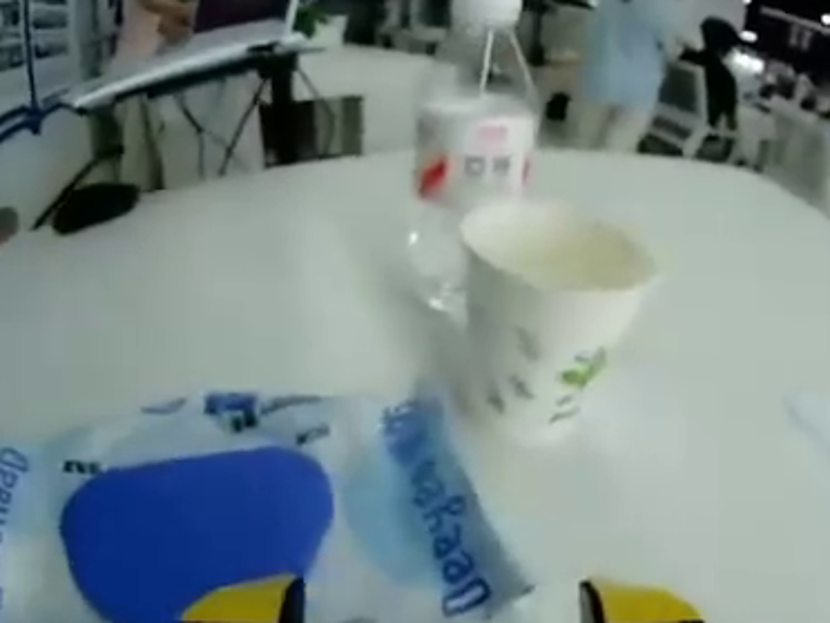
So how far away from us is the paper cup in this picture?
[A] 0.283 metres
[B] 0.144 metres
B
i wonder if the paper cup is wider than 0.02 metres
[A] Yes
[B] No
A
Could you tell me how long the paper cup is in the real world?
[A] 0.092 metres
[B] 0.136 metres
A
